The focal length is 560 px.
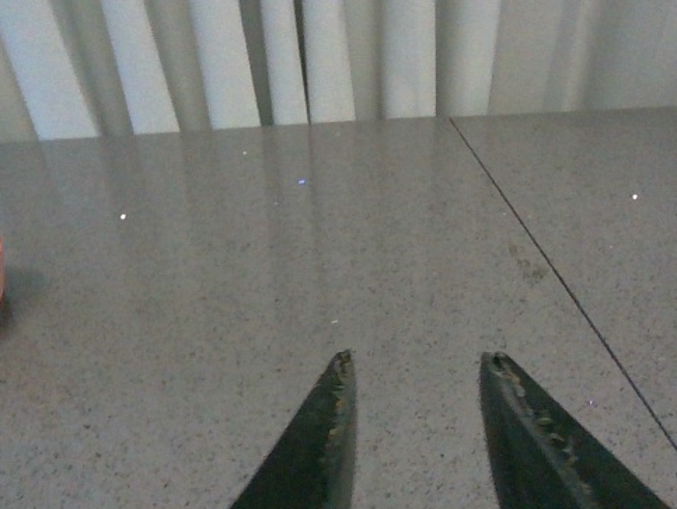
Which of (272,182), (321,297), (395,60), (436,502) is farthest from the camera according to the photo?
(395,60)

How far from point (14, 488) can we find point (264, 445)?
0.12 m

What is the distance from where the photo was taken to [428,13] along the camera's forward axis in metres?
0.68

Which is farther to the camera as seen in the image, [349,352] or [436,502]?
[349,352]

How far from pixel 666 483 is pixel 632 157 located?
1.442 feet

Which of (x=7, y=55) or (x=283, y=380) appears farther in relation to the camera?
(x=7, y=55)

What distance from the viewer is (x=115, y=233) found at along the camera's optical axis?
50.4cm

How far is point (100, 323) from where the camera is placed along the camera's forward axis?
0.39 m

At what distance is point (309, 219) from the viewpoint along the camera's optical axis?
512 mm

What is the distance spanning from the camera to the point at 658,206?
1.662ft

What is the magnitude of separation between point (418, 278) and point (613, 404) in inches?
6.35

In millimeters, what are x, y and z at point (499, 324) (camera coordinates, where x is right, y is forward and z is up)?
(108, 371, -47)

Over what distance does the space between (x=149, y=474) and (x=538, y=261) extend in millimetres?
312

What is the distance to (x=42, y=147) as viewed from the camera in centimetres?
70.5

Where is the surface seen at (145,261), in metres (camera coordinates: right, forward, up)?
(-0.158, 0.460, -0.006)

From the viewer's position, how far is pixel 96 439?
0.994 feet

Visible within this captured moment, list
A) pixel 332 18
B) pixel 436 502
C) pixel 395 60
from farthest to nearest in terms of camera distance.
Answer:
pixel 395 60 > pixel 332 18 > pixel 436 502

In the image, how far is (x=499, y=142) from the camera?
0.66 metres

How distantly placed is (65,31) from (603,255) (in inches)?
25.43

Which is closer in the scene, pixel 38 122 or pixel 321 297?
pixel 321 297

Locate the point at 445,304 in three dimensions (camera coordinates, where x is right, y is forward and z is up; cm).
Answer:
(7.5, 39.2, -3.5)

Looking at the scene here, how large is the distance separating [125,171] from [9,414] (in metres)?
0.36

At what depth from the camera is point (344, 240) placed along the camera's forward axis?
0.48 meters
